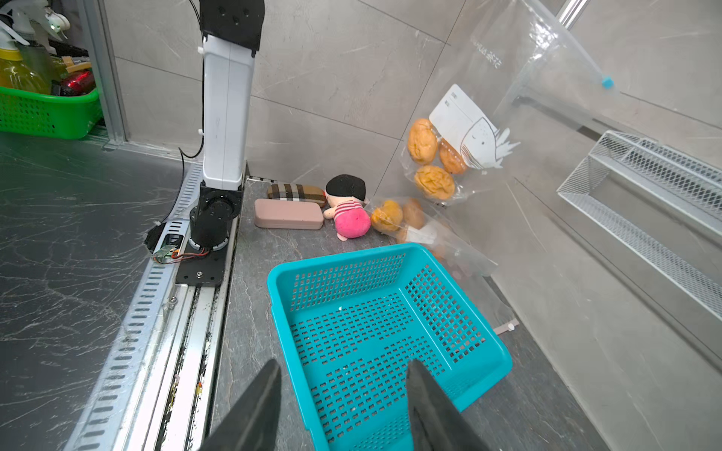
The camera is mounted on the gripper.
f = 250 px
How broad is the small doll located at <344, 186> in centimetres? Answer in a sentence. Measured across, the small doll located at <344, 186> comes to 9.7 cm.
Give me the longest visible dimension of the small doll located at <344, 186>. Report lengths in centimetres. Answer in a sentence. At full length, the small doll located at <344, 186> measures close to 16.6 cm.
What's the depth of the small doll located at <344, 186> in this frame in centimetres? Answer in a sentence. The estimated depth of the small doll located at <344, 186> from the camera is 67.4 cm.
